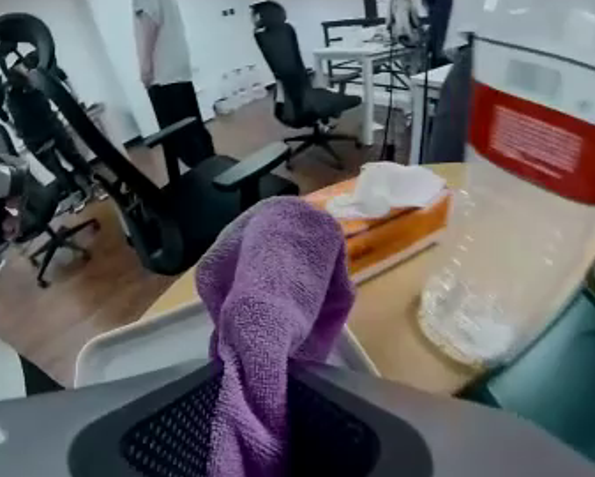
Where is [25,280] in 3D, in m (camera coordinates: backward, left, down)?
(-1.332, 1.927, 0.318)

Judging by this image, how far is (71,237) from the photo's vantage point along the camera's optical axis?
160.5 cm

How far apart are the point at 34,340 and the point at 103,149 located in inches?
55.19

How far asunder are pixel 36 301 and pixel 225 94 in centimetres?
304.9

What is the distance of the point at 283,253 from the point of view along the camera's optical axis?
105mm

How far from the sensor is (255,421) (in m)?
0.088

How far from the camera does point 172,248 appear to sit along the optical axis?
2.199ft

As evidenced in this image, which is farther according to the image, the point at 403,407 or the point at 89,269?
the point at 89,269

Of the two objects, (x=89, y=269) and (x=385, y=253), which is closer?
(x=385, y=253)

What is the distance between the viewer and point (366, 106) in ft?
6.441

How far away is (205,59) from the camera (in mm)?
2714

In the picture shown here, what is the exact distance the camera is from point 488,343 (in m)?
0.213

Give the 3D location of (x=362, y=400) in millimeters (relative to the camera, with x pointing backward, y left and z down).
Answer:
(-72, -20, 48)

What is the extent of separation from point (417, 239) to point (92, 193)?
2607 mm

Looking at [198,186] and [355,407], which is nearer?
[355,407]

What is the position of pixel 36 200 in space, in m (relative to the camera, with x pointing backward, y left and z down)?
(-1.105, 1.496, -0.215)

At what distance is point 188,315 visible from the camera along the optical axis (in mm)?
265

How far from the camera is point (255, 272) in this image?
10.2 cm

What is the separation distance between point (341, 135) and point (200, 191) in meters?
1.489

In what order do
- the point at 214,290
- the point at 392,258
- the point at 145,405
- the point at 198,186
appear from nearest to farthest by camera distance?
the point at 145,405, the point at 214,290, the point at 392,258, the point at 198,186

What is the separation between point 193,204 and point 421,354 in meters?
0.810

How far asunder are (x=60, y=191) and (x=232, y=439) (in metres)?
1.997

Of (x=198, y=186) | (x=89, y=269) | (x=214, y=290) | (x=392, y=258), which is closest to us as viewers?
(x=214, y=290)
